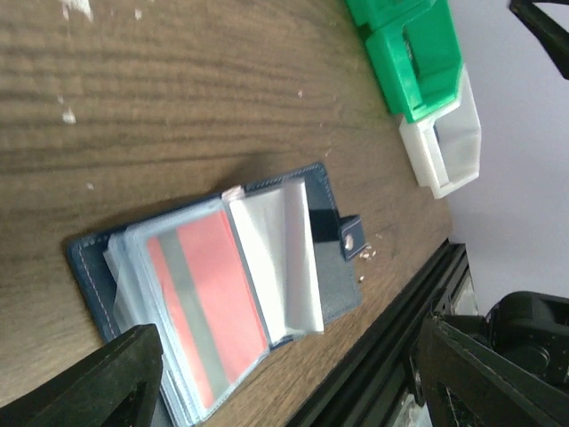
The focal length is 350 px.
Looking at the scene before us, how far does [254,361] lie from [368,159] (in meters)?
0.269

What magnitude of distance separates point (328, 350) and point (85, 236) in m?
0.201

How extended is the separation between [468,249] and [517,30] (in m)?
0.404

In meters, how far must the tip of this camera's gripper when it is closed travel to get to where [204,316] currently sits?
0.087

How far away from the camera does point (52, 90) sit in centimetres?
14.4

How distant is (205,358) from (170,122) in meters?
0.124

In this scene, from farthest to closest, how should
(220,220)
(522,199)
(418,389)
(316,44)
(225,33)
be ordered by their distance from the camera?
(522,199), (418,389), (316,44), (225,33), (220,220)

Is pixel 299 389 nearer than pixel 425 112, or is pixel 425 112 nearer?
pixel 299 389

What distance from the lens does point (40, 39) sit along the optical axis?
144 millimetres

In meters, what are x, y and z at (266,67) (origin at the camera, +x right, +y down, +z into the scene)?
(-0.017, -0.114, 0.265)

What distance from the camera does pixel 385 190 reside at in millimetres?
417

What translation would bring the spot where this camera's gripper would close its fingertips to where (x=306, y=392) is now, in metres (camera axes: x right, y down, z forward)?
(0.012, 0.091, 0.153)

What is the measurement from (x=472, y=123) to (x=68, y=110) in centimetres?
58.8

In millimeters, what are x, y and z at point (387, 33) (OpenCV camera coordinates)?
(112, -207, 391)

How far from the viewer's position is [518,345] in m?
0.366

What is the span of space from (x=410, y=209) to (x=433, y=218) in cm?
11.0

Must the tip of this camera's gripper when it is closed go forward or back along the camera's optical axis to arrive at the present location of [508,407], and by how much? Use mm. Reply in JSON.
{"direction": "back", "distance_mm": 37}

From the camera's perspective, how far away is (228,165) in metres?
0.219

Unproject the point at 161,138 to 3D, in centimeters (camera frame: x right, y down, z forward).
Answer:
(-6.7, -4.1, 18.3)

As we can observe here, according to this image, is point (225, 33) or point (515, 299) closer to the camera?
point (225, 33)

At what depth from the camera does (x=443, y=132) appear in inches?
23.57

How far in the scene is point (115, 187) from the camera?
16.0 centimetres

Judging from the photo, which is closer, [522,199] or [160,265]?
[160,265]

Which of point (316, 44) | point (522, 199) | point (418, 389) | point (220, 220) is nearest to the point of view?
point (220, 220)

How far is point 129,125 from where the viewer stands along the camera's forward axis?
17.0cm

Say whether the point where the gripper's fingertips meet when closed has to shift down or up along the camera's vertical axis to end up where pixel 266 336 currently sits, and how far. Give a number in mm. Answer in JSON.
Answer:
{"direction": "down", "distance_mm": 36}

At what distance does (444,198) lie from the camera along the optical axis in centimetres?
64.2
